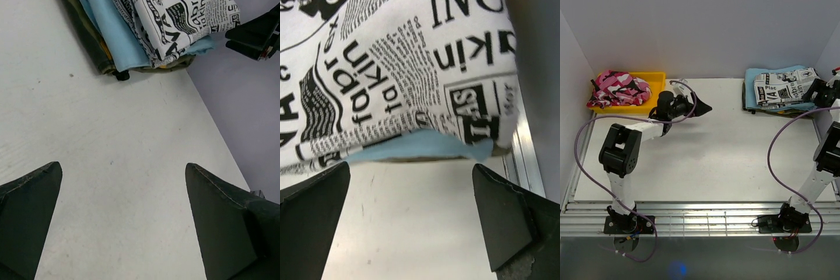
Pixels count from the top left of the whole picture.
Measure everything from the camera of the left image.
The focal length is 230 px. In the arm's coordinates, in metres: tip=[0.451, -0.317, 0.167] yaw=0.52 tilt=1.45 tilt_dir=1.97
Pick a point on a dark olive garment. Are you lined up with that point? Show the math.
Dark olive garment: at (88, 41)
Going straight down, the gripper lands at: (32, 206)
Error right in the image: about 0.019 m
Error up in the image: about 0.253 m
Image right, in the arm's axes = (cos(yaw), sin(yaw)) = (cos(0.52), sin(0.52)) = (0.868, 0.497)
Image up, in the arm's axes = (-sin(yaw), cos(yaw)) = (-0.497, 0.868)
Move = error right * image right + error up * image up = 0.019 * (0.868, 0.497) + 0.253 * (-0.497, 0.868) = (-0.109, 0.229) m
Goal = tip + move = (0.451, -0.317) + (-0.109, 0.229) = (0.342, -0.088) m
Distance to move = sqrt((-0.109)^2 + 0.229^2) = 0.254 m
Lined up (within 0.02 m)? 0.254 >= 0.02, so no
